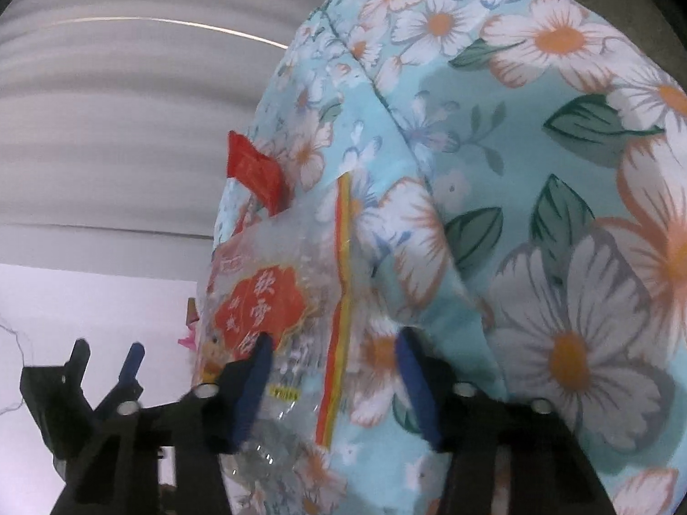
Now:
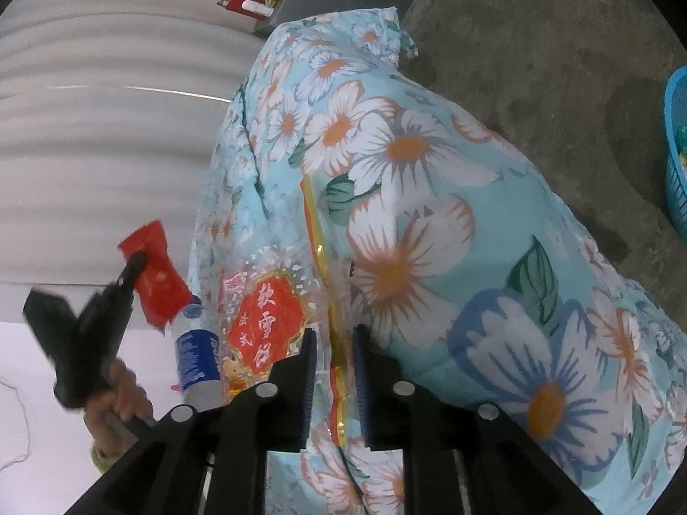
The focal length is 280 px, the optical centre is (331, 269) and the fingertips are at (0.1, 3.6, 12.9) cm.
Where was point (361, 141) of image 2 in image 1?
[619, 64]
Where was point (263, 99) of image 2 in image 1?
[376, 4]
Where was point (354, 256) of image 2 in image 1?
[632, 218]
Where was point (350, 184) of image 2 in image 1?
[611, 113]
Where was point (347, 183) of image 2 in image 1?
[605, 109]
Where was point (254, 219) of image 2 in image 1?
[376, 135]
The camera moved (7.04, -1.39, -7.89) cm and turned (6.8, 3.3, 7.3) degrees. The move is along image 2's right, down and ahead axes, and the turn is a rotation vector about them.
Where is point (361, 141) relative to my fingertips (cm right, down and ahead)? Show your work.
In image 1: (619, 64)
Lens distortion: too large to triangulate
Depth ≈ 12.4 cm
Right of the camera ≈ 1.4 cm
Down from the camera ≈ -6.1 cm
Offset = (right, down, depth) - fingertips = (1.4, -6.1, 12.4) - (0.1, 3.6, 12.9) = (1.3, -9.7, -0.5) cm
If I closed now, would that point be between the fingertips? no
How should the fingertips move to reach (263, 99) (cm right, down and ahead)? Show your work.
In image 1: (376, 4)
Lens distortion: too large to triangulate
Depth ≈ 24.3 cm
Right of the camera ≈ -7.0 cm
Down from the camera ≈ -17.4 cm
Offset = (right, down, depth) - fingertips = (-7.0, -17.4, 24.3) - (0.1, 3.6, 12.9) = (-7.1, -21.0, 11.4) cm
If I closed now, would that point be between the fingertips? no
